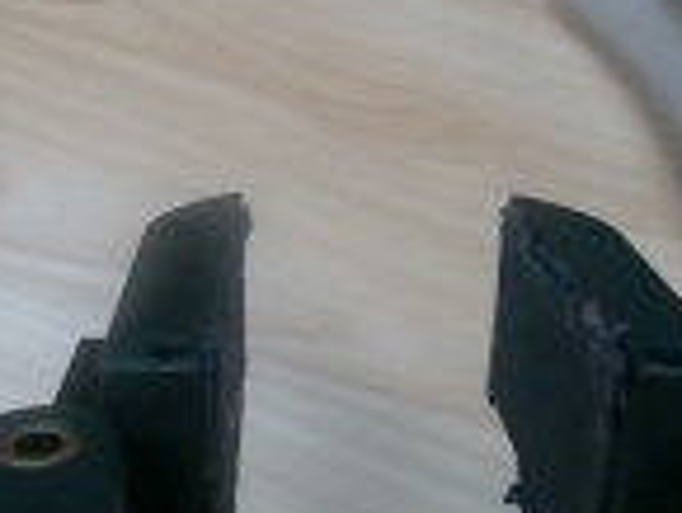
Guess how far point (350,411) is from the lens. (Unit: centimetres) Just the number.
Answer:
20.0
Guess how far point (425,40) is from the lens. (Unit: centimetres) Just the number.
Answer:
26.4
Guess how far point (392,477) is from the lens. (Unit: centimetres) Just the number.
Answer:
19.3
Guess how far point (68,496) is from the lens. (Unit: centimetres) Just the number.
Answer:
5.1
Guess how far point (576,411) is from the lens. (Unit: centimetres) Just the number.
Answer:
8.7
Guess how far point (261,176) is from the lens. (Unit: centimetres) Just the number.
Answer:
23.4
